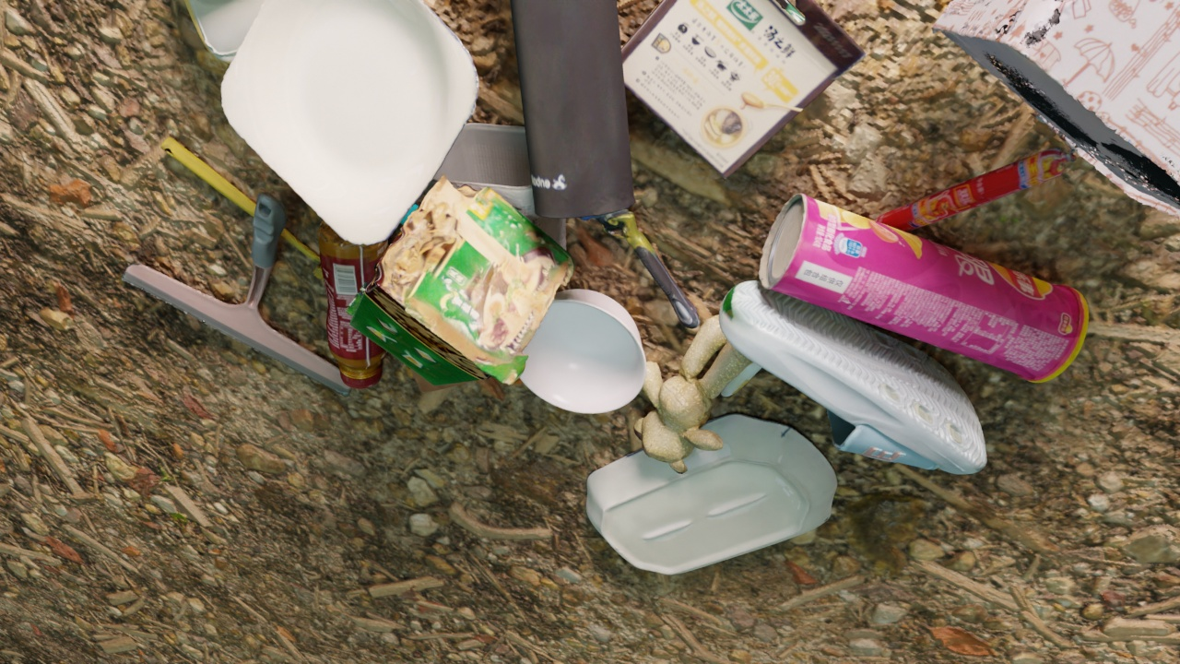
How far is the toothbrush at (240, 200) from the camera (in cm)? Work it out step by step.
Edge pixels: (164, 140), (318, 262)
Real span across the line of sight: about 17.7 cm
Span in the image = sqrt((318 - 164)^2 + (262 - 140)^2) = 196 px
Focal length: about 850 px
Depth = focal length * real span / span in the image = 850 * 17.7 / 196 = 76.8 cm
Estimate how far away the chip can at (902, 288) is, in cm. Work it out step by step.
Edge pixels: (767, 234), (1083, 344)
Real span across the line of sight: about 23.2 cm
Span in the image = sqrt((1083 - 767)^2 + (344 - 234)^2) = 335 px
Depth = focal length * real span / span in the image = 850 * 23.2 / 335 = 58.9 cm
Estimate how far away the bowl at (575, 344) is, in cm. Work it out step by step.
Edge pixels: (524, 352), (644, 352)
Real span across the line of sight: about 10.1 cm
Span in the image = 644 - 524 = 120 px
Depth = focal length * real span / span in the image = 850 * 10.1 / 120 = 71.5 cm
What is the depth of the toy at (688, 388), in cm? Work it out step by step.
Edge pixels: (640, 437), (748, 359)
Real span across the line of sight: about 11.6 cm
Span in the image = sqrt((748 - 640)^2 + (437 - 359)^2) = 133 px
Depth = focal length * real span / span in the image = 850 * 11.6 / 133 = 74.1 cm
